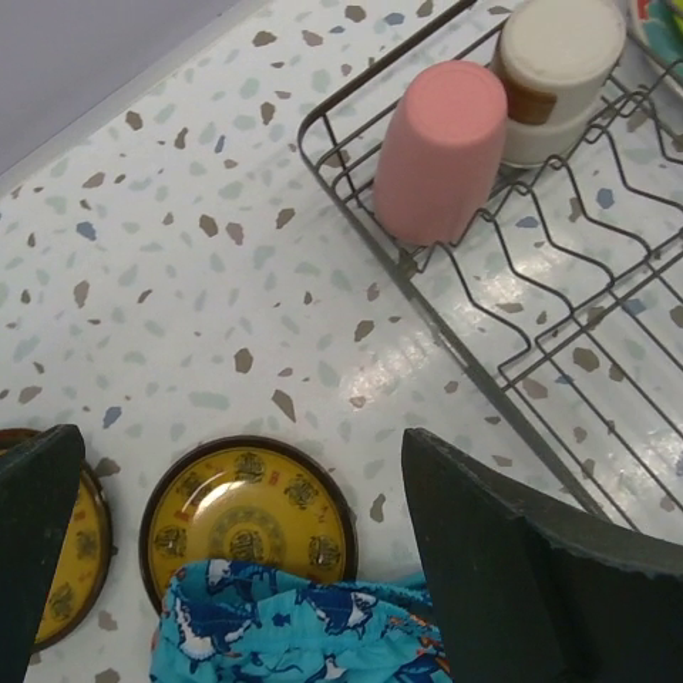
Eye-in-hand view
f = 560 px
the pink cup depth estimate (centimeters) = 29.8
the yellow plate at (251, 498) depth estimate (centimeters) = 39.4
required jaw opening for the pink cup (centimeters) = 6.6
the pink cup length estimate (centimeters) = 11.9
